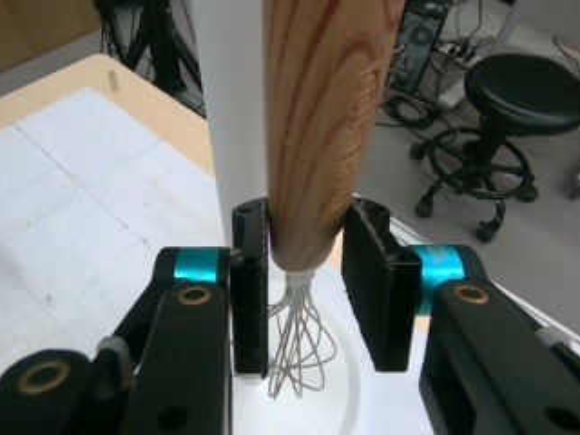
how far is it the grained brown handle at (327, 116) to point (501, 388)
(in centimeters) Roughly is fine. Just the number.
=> 5
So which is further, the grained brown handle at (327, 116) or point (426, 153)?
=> point (426, 153)
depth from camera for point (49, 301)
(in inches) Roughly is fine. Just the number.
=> 16
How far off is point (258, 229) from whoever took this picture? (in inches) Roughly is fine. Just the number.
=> 4
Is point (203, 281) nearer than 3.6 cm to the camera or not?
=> Nope
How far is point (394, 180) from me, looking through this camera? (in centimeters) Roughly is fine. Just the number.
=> 143
